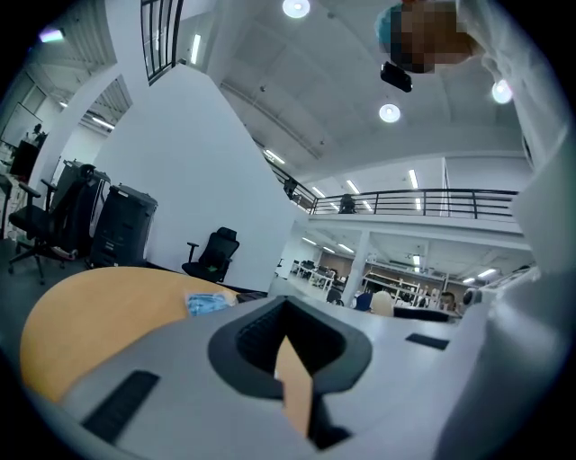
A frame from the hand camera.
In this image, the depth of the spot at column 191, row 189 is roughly 171 cm.
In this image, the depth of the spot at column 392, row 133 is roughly 303 cm.
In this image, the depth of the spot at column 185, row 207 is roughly 170 cm.
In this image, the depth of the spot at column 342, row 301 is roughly 300 cm.
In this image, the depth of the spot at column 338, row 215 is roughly 393 cm.
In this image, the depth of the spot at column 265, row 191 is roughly 250 cm.
